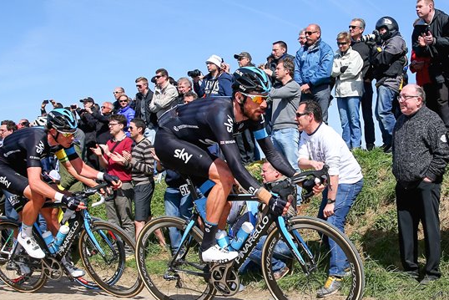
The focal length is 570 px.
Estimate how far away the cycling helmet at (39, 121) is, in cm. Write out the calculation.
Opposite edges: (31, 124), (46, 124)
True size ≈ 22.7 cm
Size in pixels = 46 - 31 = 15 px
Depth = focal length × true size / size in pixels = 570 × 22.7 / 15 = 862.6 cm
